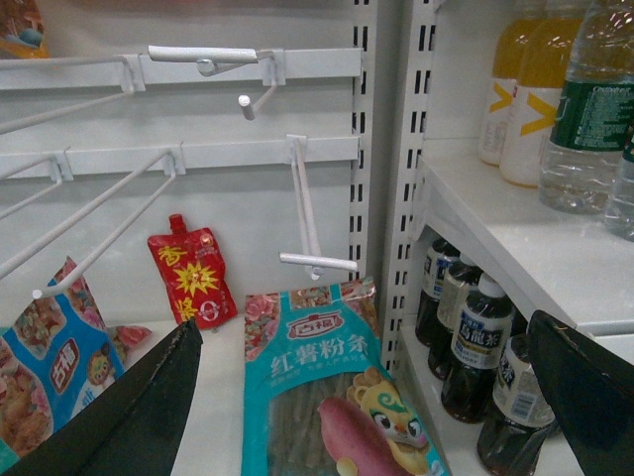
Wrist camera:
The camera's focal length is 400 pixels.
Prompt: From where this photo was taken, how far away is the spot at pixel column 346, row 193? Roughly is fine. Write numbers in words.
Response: five hundred sixty-six millimetres

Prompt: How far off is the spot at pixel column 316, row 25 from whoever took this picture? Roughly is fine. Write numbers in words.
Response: four hundred fifty millimetres

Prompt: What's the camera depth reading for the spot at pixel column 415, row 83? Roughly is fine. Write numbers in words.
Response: four hundred ninety-eight millimetres

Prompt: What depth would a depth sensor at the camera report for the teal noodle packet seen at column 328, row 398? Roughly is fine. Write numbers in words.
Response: four hundred thirty-four millimetres

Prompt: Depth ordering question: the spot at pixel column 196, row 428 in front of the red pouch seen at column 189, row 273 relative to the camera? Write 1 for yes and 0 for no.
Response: 1

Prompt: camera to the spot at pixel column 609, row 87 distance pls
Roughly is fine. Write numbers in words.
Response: three hundred seventeen millimetres

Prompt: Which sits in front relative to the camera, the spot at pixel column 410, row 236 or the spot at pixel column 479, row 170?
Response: the spot at pixel column 479, row 170

